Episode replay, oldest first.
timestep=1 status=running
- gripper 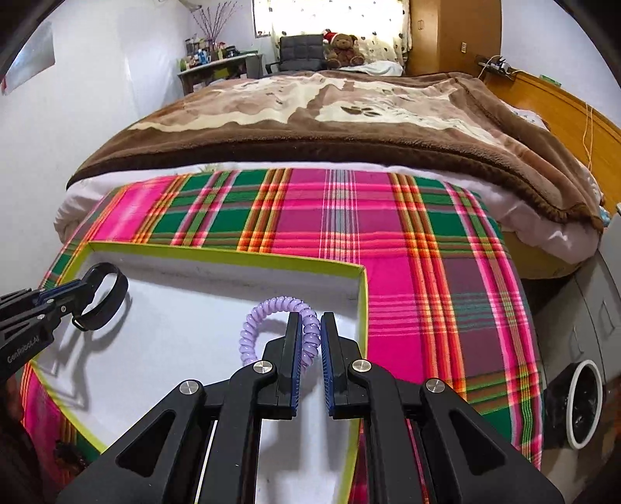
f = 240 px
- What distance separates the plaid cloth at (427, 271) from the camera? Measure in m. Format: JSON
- {"answer_m": 0.168}
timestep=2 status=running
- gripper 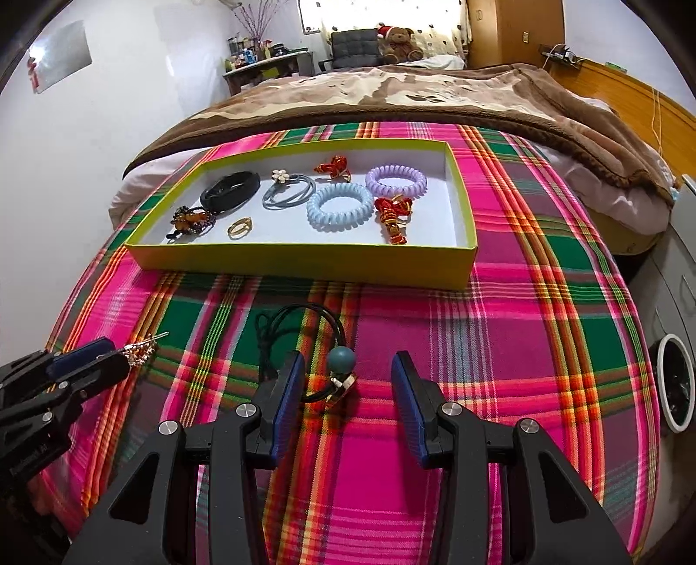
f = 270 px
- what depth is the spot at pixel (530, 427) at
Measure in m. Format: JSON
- {"answer_m": 0.061}
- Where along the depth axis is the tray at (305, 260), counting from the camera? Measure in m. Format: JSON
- {"answer_m": 0.150}
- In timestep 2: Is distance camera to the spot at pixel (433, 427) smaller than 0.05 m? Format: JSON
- {"answer": false}
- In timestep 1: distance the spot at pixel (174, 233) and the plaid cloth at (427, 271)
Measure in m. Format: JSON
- {"answer_m": 0.235}
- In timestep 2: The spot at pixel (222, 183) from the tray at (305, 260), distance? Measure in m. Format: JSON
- {"answer_m": 0.179}
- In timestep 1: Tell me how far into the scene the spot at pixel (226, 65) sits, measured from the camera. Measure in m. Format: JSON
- {"answer_m": 1.630}
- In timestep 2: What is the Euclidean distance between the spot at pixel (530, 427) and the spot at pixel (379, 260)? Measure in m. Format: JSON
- {"answer_m": 0.105}
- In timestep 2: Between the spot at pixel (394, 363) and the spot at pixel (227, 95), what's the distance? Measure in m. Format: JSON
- {"answer_m": 2.680}
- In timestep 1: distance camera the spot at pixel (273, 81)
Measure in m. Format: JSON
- {"answer_m": 1.076}
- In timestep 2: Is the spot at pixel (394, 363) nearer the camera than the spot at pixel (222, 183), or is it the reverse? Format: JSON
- {"answer": "spot at pixel (394, 363)"}
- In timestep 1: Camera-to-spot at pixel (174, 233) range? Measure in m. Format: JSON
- {"answer_m": 0.215}
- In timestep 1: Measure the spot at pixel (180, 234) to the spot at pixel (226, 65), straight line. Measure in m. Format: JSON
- {"answer_m": 2.432}
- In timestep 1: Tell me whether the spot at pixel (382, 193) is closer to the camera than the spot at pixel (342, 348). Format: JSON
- {"answer": false}
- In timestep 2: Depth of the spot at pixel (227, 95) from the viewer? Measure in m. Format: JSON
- {"answer_m": 1.761}
